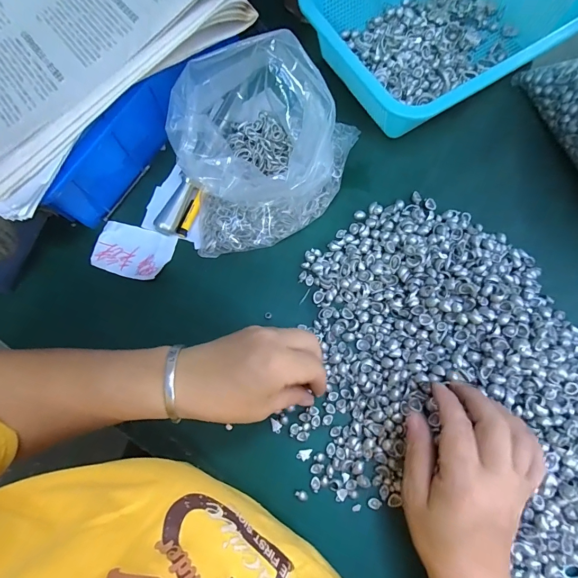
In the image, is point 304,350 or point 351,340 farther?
point 351,340

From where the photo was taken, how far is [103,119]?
290 mm

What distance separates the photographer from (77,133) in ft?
0.905

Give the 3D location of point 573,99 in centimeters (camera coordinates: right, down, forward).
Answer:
(27.9, -18.6, 34.8)

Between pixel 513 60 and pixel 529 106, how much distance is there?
94 mm

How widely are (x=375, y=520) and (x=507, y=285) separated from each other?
0.769 feet

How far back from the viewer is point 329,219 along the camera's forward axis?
0.359 metres

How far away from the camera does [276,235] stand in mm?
348

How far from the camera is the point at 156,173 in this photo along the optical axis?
1.235 ft

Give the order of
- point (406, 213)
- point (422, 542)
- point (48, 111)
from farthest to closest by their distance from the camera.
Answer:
point (406, 213), point (48, 111), point (422, 542)

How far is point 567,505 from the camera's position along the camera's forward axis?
0.280 m

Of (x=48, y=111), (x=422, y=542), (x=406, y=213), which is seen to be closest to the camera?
(x=422, y=542)

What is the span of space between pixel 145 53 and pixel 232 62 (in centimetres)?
7.4

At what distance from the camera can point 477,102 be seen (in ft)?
1.265

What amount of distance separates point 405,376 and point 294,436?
0.112 m

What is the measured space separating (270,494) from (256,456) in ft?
0.104

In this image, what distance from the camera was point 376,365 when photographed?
322 mm

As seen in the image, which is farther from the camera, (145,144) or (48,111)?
(145,144)

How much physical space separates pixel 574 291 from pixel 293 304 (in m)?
0.279

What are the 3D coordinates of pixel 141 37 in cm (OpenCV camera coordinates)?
(-11.5, -19.5, 27.5)

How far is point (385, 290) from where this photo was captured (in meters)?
0.334

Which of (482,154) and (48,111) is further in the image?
(482,154)

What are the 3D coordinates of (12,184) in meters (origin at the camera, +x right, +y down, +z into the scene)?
(-0.209, -0.079, 0.269)
